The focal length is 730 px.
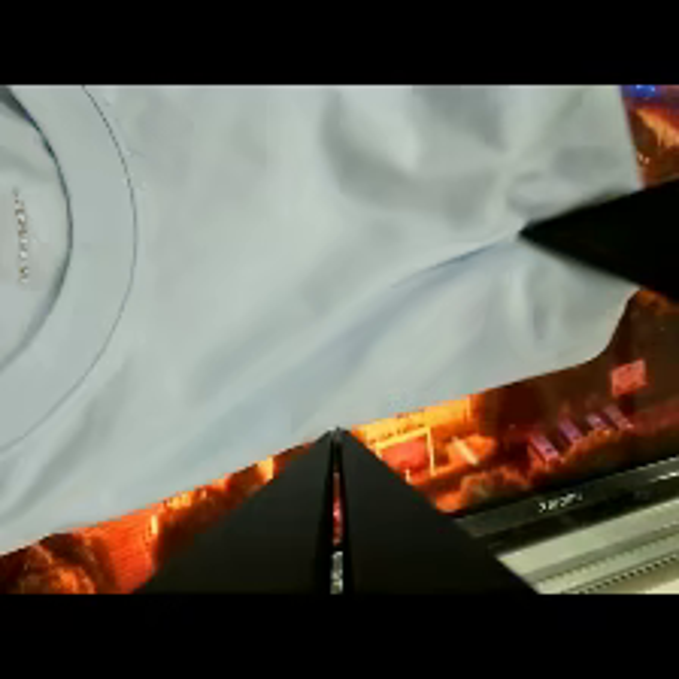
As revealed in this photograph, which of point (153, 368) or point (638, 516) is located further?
point (638, 516)

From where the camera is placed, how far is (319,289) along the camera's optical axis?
1.088 ft

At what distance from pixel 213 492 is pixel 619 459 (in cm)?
24.3

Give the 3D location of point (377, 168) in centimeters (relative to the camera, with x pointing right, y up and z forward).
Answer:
(2.8, 8.4, 33.5)

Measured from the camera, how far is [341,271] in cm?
33.5

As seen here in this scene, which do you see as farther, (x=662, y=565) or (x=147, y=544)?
(x=662, y=565)

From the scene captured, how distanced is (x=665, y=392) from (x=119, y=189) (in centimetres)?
33.3

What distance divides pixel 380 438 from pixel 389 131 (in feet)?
0.478

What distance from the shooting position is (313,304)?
0.331m

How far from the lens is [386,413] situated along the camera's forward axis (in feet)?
1.179

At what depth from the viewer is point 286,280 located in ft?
1.062

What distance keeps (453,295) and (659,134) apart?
165mm

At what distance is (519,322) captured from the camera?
38.6 centimetres

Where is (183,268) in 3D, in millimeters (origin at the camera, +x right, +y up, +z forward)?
(-56, 35, 307)

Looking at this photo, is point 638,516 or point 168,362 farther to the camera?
point 638,516

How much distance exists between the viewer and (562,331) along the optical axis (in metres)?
0.398

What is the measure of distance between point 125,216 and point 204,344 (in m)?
0.062

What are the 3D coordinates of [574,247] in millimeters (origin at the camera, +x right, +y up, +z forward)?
(136, 55, 385)

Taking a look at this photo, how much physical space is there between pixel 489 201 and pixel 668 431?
19.0 centimetres

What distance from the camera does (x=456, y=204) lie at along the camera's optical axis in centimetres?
35.9

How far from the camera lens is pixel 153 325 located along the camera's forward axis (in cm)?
30.4
